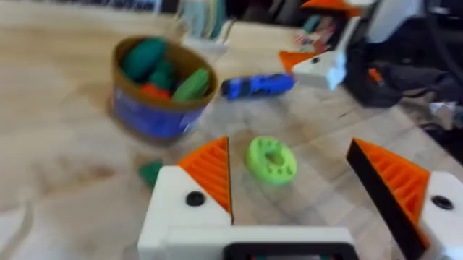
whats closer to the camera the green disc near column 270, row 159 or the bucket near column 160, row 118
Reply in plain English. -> In this photo, of the green disc near column 270, row 159 and the bucket near column 160, row 118, the one closer to the camera is the bucket.
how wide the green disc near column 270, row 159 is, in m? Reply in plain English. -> The green disc near column 270, row 159 measures 0.086 m across.
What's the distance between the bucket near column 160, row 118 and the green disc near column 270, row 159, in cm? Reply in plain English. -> The real-world distance between the bucket near column 160, row 118 and the green disc near column 270, row 159 is approximately 20.7 cm.
